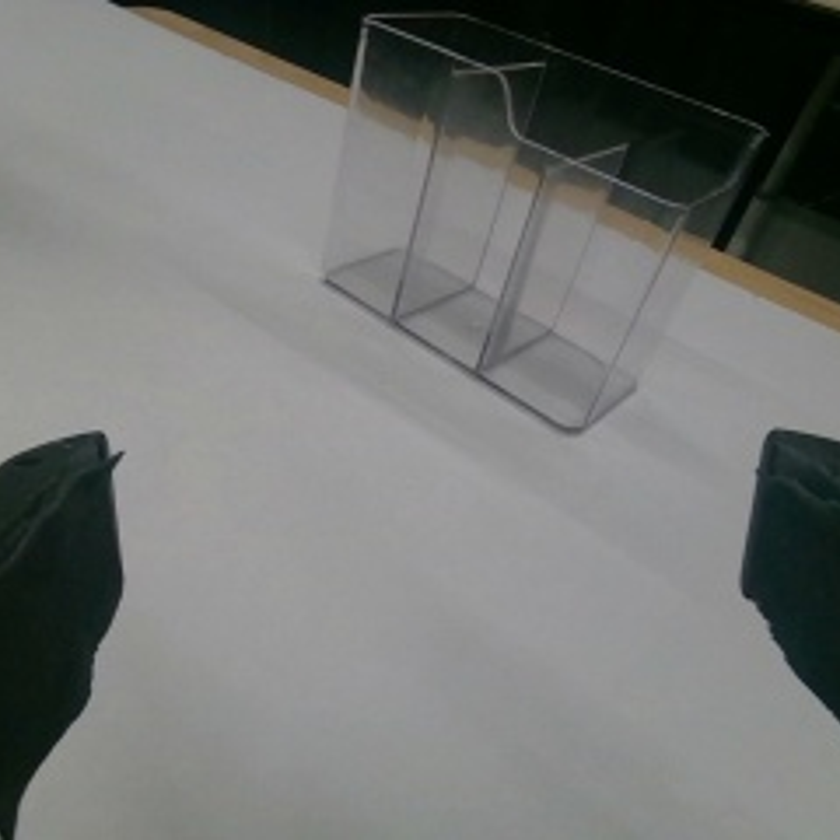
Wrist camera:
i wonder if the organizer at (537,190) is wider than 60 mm yes
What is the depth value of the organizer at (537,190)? approx. 9.1 in
